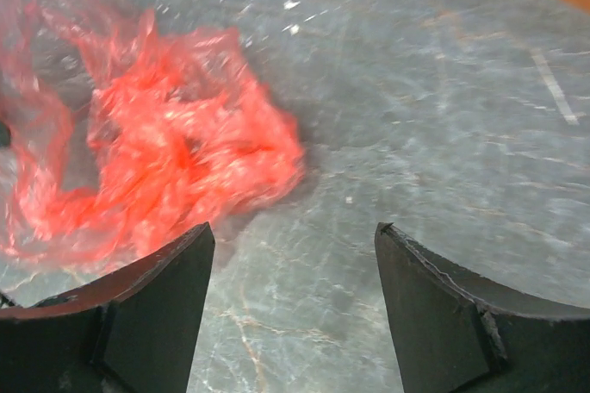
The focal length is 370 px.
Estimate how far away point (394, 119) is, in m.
0.31
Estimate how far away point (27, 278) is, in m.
0.32
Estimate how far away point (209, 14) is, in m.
0.34
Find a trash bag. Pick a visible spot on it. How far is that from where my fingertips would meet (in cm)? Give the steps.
Where the fingertips would meet: pixel (293, 231), depth ≈ 15.0 cm
Trash bag: pixel (193, 153), depth ≈ 27.7 cm
Forward = object depth - fingertip depth = 27.7 - 15.0 = 12.7 cm
Right of the fingertips ≈ -7.6 cm
Down from the fingertips ≈ -4.4 cm
Straight-line distance = √(forward² + right² + down²) = √(12.7² + (-7.6)² + (-4.4)²) = 15.4 cm
